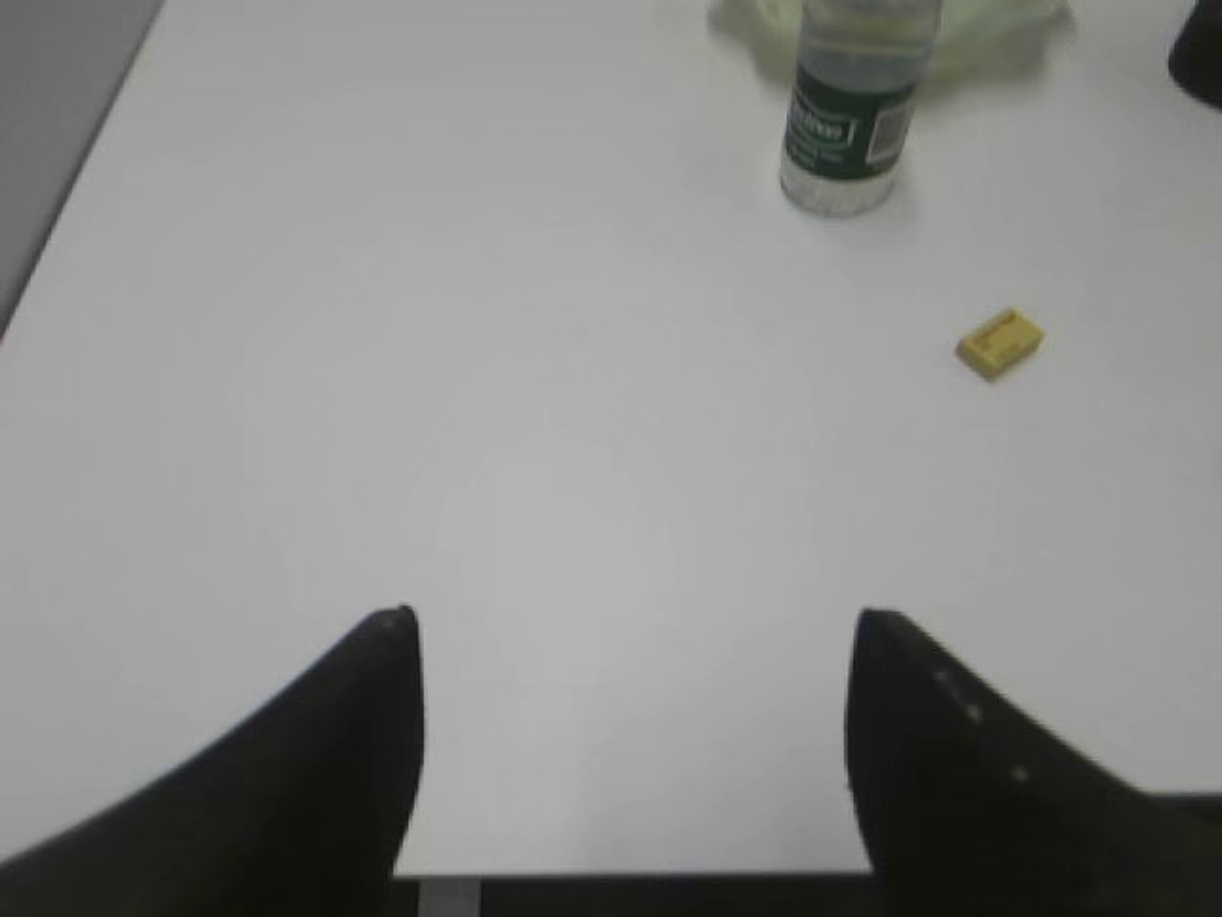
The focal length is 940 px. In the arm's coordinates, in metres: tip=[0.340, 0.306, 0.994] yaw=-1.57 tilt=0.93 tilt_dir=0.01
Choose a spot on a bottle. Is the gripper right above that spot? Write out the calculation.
Bottle: pixel (863, 48)
Spot straight below the gripper: (618, 884)
Gap right in the picture ~ 0.100 m
Gap up in the picture ~ 0.311 m
Picture right, in the arm's axes = (cos(yaw), sin(yaw)) = (cos(-1.57), sin(-1.57)) = (0.001, -1.000)
Picture up, in the arm's axes = (-sin(yaw), cos(yaw)) = (1.000, 0.001)
Move = gap right * picture right + gap up * picture up = 0.100 * (0.001, -1.000) + 0.311 * (1.000, 0.001) = (0.311, -0.100) m
New position = tip + move = (0.340, 0.306) + (0.311, -0.100) = (0.651, 0.206) m
Distance to move = sqrt(0.311**2 + (-0.100)**2) = 0.327 m
Lined up (within 0.02 m)? 0.327 >= 0.02, so no
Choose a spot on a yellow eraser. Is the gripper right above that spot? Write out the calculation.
Yellow eraser: pixel (1007, 339)
Spot straight below the gripper: (618, 884)
Gap right in the picture ~ 0.168 m
Gap up in the picture ~ 0.218 m
Picture right, in the arm's axes = (cos(yaw), sin(yaw)) = (cos(-1.57), sin(-1.57)) = (0.001, -1.000)
Picture up, in the arm's axes = (-sin(yaw), cos(yaw)) = (1.000, 0.001)
Move = gap right * picture right + gap up * picture up = 0.168 * (0.001, -1.000) + 0.218 * (1.000, 0.001) = (0.218, -0.168) m
New position = tip + move = (0.340, 0.306) + (0.218, -0.168) = (0.558, 0.138) m
Distance to move = sqrt(0.218**2 + (-0.168)**2) = 0.275 m
Lined up (within 0.02 m)? 0.275 >= 0.02, so no
